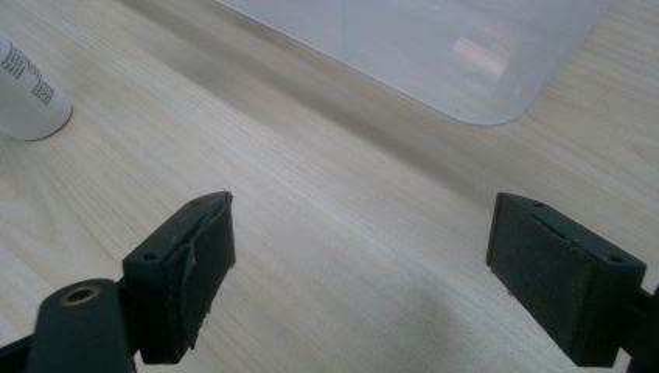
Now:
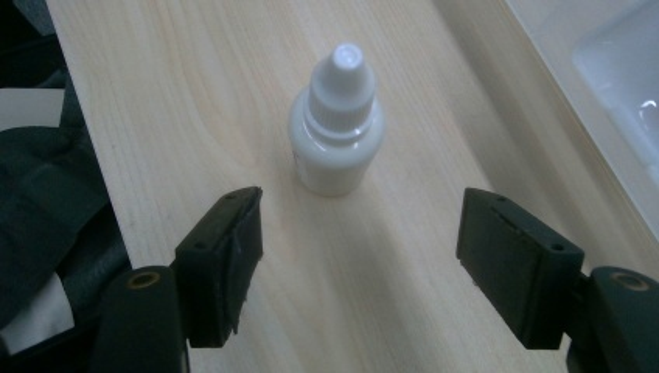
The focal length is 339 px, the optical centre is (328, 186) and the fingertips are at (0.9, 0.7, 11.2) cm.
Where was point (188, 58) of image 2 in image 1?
out of view
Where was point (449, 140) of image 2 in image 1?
[145, 65]
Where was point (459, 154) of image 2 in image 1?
[153, 68]
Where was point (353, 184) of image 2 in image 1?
[64, 120]
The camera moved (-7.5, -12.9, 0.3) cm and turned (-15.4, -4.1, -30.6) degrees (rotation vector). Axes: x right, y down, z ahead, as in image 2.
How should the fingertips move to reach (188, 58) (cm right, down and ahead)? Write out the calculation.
Match in image 1: out of view, so can't triangulate
Depth by eye ≈ 15.9 cm
Right of the camera = (x - centre x) × depth / focal length = (188 - 328) × 15.9 / 339 = -6.6 cm
Down from the camera = (y - centre y) × depth / focal length = (58 - 186) × 15.9 / 339 = -6.0 cm
From the fingertips = (right, down, depth) - fingertips = (-6.6, -6.0, 15.9) - (0.9, 0.7, 11.2) = (-7.5, -6.7, 4.7) cm
Is that point where the fingertips would close? no
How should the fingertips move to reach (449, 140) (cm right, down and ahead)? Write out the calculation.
Match in image 1: (145, 65)
Lens distortion: small
With the camera's turn undone = (145, 65) rotated by (15.4, 4.1, 30.6) degrees = (269, -130)
Disparity in y = -130 - 140 = -270 px
Pixels from centre = -130 - 186 = -316 px
Depth = (focal length × move down - pixels from centre × move ahead) / disparity = (339 × (-12.9) - (-316) × 0.3) / (-270) = (-4373.1 - (-94.8)) / (-270) = -4278.3 / (-270) = 15.8 cm
Right of the camera = (x - centre x) × depth / focal length = (449 - 328) × 15.8 / 339 = 5.6 cm
Down from the camera = (y - centre y) × depth / focal length = (140 - 186) × 15.8 / 339 = -2.1 cm
From the fingertips = (right, down, depth) - fingertips = (5.6, -2.1, 15.8) - (0.9, 0.7, 11.2) = (4.7, -2.8, 4.6) cm
Is that point where the fingertips would close? no
